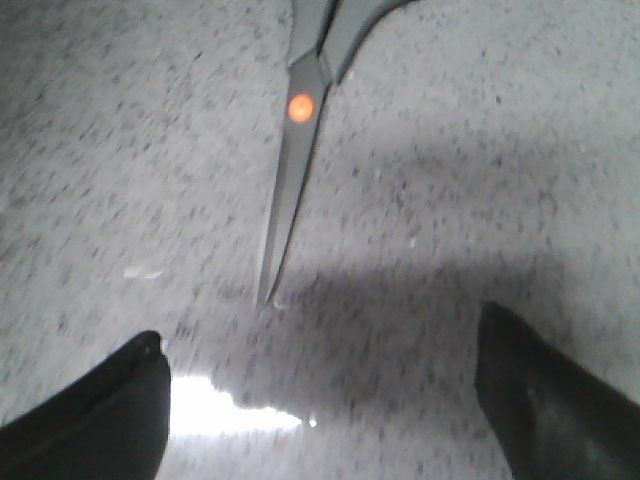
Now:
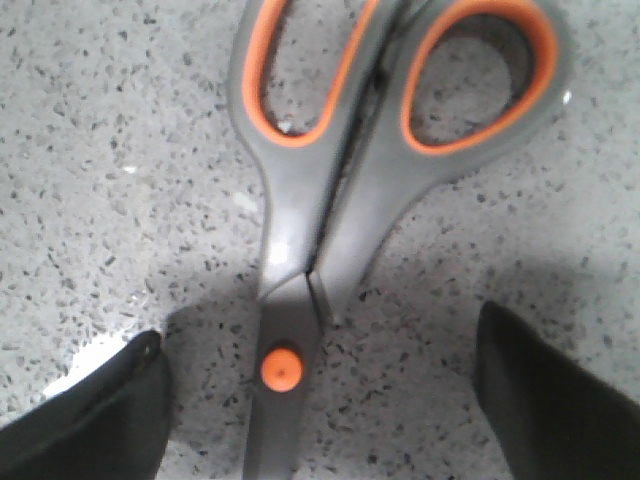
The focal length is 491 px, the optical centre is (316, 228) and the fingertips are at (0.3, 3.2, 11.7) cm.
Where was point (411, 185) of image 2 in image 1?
out of view
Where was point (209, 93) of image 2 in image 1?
out of view
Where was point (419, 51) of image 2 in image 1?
out of view
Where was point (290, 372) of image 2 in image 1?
[307, 107]
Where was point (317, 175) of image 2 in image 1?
out of view
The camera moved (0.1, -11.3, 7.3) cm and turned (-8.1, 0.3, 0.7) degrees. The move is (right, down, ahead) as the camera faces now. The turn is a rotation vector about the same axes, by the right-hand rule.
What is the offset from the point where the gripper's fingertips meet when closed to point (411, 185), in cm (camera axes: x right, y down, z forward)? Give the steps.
In image 1: out of view, so can't triangulate
Depth ≈ 12.1 cm
Right of the camera = (x - centre x) × depth / focal length = (411 - 316) × 12.1 / 491 = 2.3 cm
Down from the camera = (y - centre y) × depth / focal length = (185 - 228) × 12.1 / 491 = -1.1 cm
Offset = (right, down, depth) - fingertips = (2.3, -1.1, 12.1) - (0.3, 3.2, 11.7) = (2.0, -4.3, 0.4) cm
Between the fingers? no
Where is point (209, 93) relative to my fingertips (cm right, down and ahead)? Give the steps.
In image 1: out of view, so can't triangulate
Depth ≈ 12.9 cm
Right of the camera = (x - centre x) × depth / focal length = (209 - 316) × 12.9 / 491 = -2.8 cm
Down from the camera = (y - centre y) × depth / focal length = (93 - 228) × 12.9 / 491 = -3.5 cm
Offset = (right, down, depth) - fingertips = (-2.8, -3.5, 12.9) - (0.3, 3.2, 11.7) = (-3.1, -6.7, 1.2) cm
Between the fingers? no
